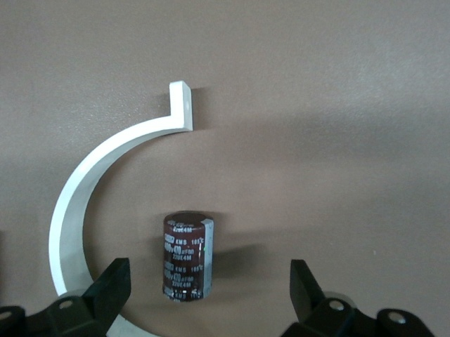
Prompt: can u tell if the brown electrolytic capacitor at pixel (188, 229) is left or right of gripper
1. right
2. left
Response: 2

